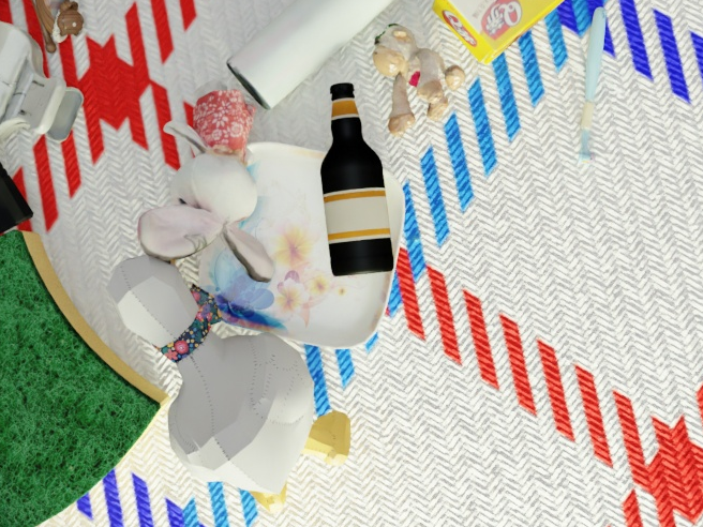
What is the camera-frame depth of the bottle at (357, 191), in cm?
93.0
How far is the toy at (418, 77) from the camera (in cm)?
94.6
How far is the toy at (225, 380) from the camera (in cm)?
87.7
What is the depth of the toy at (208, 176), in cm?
92.5
